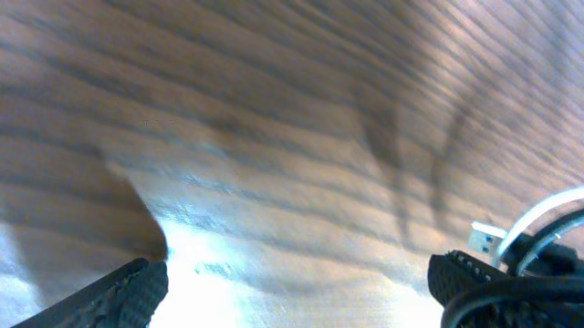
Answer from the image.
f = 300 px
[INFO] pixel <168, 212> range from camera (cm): 9.6
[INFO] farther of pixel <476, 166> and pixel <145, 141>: pixel <476, 166>
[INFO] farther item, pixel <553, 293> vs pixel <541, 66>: pixel <541, 66>
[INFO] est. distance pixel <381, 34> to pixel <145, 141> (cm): 8.9
